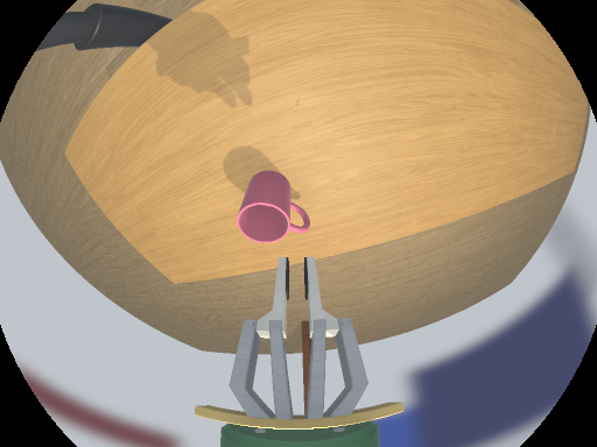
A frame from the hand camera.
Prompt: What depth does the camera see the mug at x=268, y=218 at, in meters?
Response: 0.307 metres

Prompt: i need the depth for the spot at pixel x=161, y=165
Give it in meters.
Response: 0.268 metres

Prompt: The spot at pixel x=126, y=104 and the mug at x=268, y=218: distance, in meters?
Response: 0.317 metres

